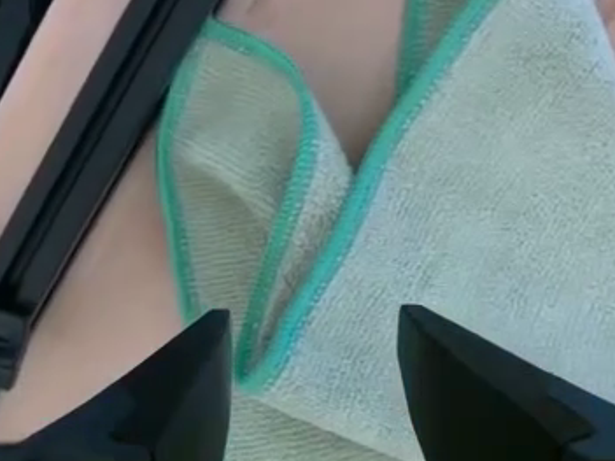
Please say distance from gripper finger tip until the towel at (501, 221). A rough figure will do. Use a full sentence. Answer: The Euclidean distance from the gripper fingertips to the towel at (501, 221) is 81 mm.
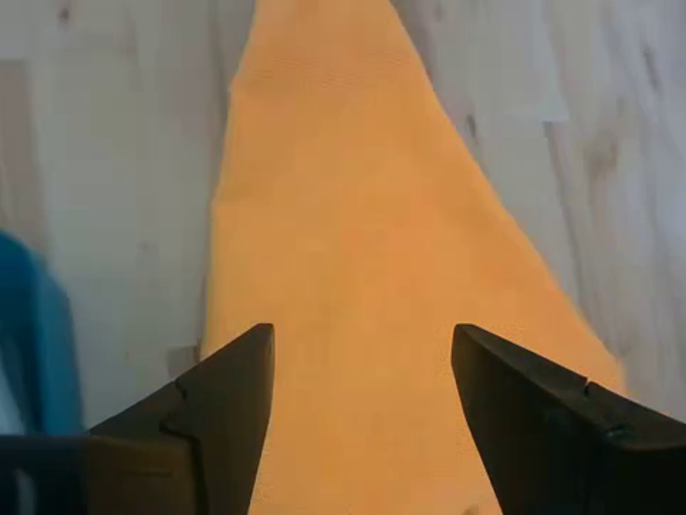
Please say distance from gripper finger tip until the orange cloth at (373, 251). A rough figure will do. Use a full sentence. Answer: The Euclidean distance from the gripper fingertips to the orange cloth at (373, 251) is 149 mm.
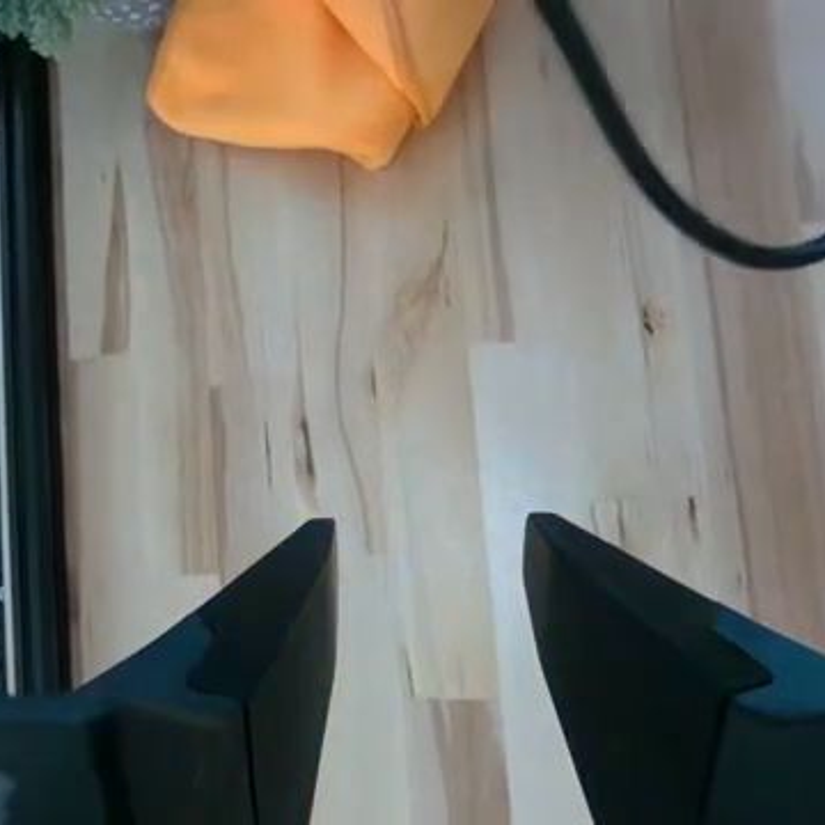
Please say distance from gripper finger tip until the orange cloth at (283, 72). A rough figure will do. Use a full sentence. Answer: The Euclidean distance from the gripper fingertips to the orange cloth at (283, 72) is 278 mm.
